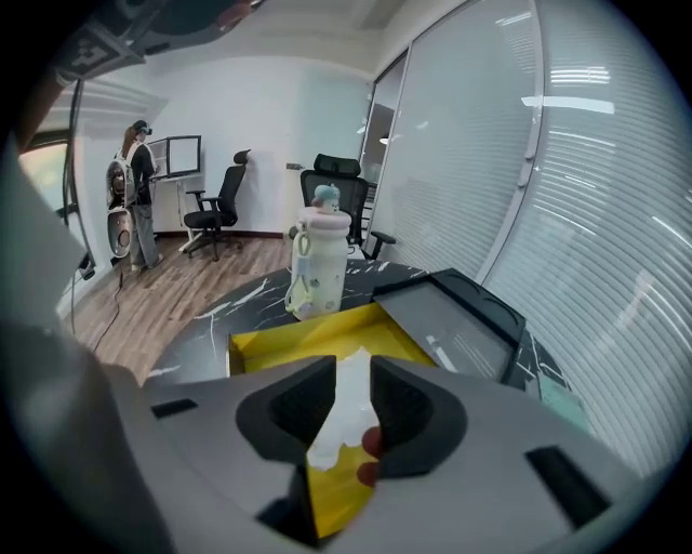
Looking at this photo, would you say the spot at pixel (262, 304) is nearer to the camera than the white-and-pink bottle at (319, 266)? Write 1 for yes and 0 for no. 0
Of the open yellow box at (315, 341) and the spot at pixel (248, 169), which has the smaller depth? the open yellow box at (315, 341)
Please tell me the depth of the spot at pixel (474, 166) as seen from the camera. about 48 centimetres
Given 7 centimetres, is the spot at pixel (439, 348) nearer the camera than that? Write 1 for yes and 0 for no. 0
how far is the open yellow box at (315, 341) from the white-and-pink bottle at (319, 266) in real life about 11 centimetres
